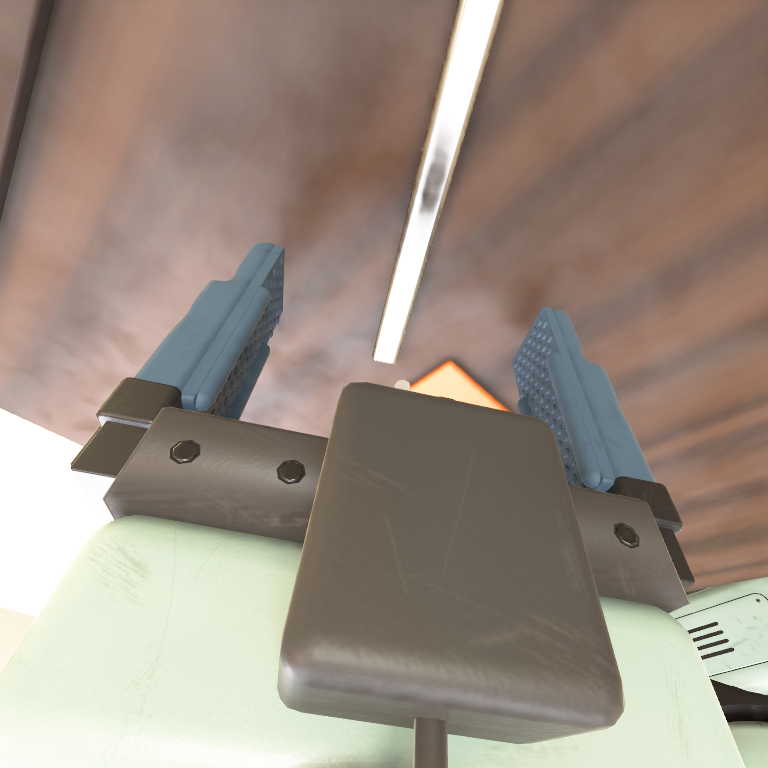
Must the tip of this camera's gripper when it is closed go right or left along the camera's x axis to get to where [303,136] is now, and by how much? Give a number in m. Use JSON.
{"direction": "left", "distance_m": 0.035}

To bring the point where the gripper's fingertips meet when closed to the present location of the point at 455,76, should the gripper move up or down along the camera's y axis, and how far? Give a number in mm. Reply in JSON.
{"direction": "up", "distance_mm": 58}

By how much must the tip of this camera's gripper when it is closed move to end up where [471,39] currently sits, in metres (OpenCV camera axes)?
(0.014, -0.063, -0.047)

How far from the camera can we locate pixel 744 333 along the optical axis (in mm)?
168

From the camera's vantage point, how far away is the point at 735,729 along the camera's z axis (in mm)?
375

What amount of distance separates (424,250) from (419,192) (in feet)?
0.068

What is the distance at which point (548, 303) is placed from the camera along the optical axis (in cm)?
16.7

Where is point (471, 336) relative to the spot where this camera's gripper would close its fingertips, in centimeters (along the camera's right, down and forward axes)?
(3.0, 0.8, 2.6)

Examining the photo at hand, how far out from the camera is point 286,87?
12.4 centimetres

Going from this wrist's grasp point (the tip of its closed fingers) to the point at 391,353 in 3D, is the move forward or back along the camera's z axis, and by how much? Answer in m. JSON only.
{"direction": "forward", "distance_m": 0.030}

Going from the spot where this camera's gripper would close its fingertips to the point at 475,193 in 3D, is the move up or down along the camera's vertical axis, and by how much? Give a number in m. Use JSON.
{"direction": "up", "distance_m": 0.037}

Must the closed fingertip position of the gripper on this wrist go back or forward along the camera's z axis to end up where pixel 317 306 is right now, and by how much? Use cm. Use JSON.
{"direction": "forward", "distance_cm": 2.2}

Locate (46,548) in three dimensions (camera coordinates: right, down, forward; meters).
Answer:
(-0.447, 0.218, 0.539)

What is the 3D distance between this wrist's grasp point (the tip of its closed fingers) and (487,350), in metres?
0.051

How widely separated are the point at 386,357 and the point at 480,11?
0.120 metres

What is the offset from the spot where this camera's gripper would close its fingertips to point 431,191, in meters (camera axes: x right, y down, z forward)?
(0.007, -0.036, -0.019)

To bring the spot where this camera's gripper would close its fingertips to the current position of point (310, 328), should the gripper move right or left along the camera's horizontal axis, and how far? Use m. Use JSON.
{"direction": "left", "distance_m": 0.043}

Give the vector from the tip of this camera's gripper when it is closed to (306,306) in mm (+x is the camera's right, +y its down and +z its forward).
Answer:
(-43, -5, 23)

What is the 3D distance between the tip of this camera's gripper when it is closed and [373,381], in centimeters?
5.9
